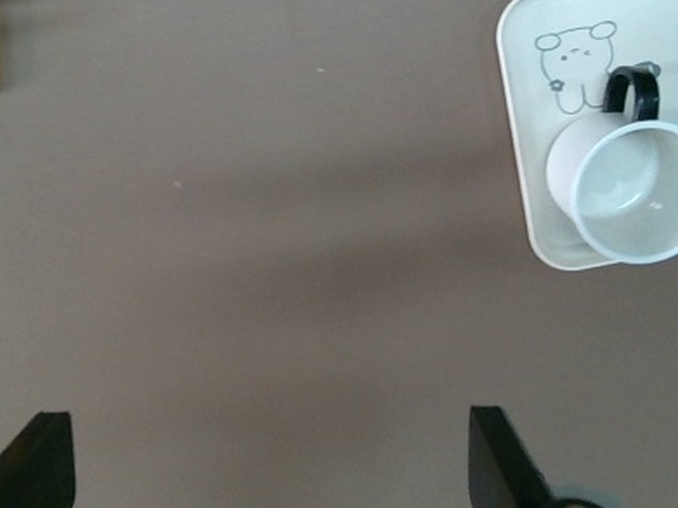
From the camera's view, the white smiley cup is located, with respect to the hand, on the right.
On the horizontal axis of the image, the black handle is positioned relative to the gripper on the right.
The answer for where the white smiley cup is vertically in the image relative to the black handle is down.
